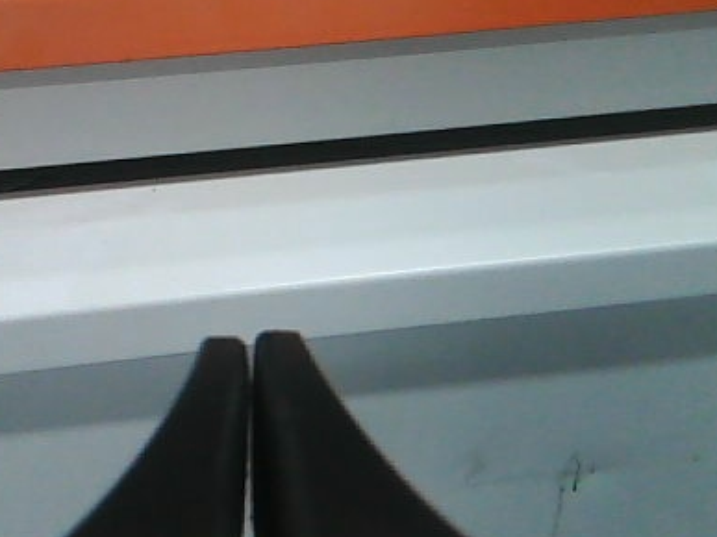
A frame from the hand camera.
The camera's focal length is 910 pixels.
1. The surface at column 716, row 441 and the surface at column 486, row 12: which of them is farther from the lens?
the surface at column 716, row 441
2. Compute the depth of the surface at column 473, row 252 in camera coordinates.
0.274 m
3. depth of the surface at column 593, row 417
0.327 m
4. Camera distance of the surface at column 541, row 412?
0.320 m
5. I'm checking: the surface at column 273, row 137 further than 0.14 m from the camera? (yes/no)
yes
